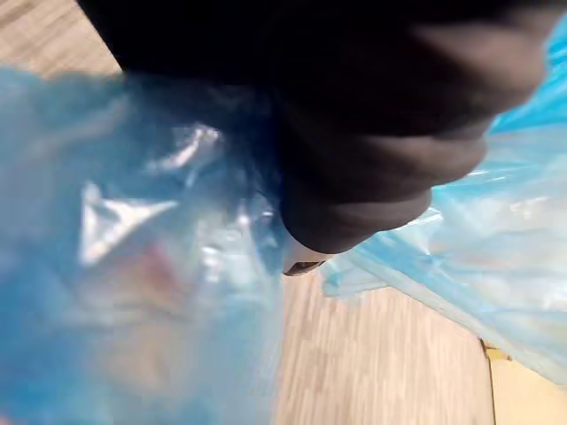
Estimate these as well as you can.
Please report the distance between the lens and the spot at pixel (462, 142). 3.2 inches
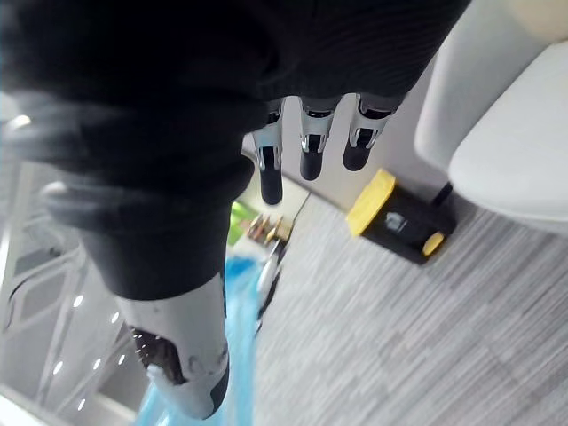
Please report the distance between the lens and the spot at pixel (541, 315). 29.4 inches
